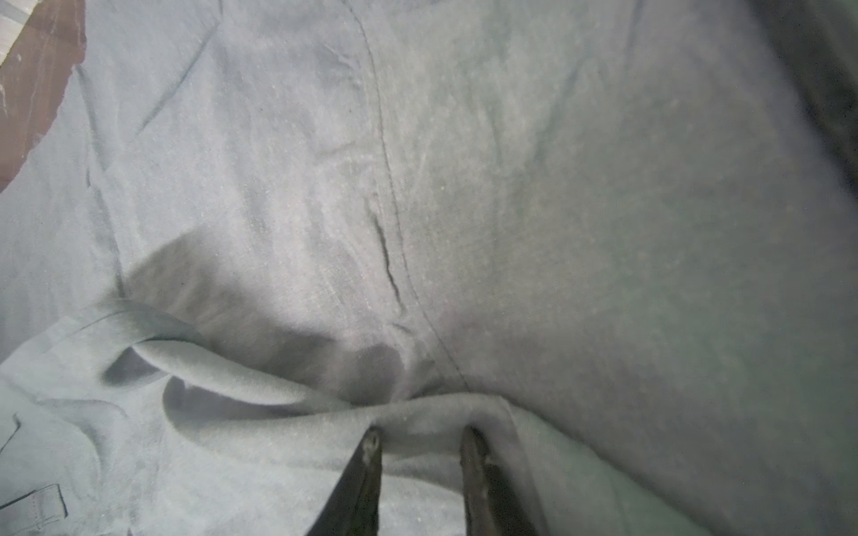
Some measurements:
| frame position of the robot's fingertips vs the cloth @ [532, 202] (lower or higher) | Lower. |
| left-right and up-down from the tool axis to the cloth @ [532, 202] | Right: 36 mm; up: 63 mm. |
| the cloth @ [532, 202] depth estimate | 92 mm. |
